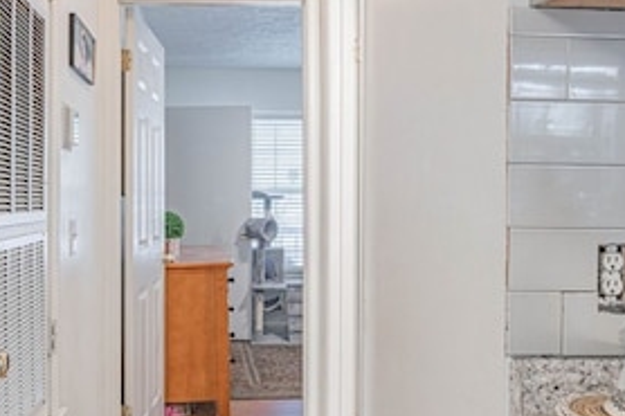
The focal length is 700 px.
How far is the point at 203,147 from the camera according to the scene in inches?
236

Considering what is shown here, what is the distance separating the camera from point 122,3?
2783 mm

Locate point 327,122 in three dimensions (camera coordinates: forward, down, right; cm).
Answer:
(278, -34, 5)

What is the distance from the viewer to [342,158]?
2.79m

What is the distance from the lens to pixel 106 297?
2684 millimetres

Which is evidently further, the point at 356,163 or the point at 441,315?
the point at 356,163

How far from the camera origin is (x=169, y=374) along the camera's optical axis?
3672mm

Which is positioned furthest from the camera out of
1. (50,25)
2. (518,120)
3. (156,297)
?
(156,297)

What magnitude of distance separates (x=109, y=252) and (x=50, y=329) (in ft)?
3.04

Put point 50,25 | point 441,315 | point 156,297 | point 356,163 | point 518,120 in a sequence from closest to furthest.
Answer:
point 518,120 → point 441,315 → point 50,25 → point 356,163 → point 156,297

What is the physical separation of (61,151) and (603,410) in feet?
5.02

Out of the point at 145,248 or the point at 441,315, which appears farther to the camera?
the point at 145,248

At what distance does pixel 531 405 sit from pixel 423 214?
56 cm

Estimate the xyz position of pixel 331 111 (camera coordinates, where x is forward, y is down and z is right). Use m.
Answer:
(2.77, -0.38, 0.06)

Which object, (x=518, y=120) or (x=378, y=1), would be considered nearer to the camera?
(x=518, y=120)

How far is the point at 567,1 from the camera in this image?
1.18 metres

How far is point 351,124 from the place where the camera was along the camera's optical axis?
9.16ft

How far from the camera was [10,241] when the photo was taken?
1.46m

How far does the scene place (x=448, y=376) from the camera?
145cm

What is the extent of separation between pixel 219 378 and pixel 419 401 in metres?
2.26

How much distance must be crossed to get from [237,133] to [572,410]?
203 inches

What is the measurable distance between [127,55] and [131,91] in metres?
0.15

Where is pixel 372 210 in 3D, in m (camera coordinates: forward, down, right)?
(2.11, 0.01, 0.17)
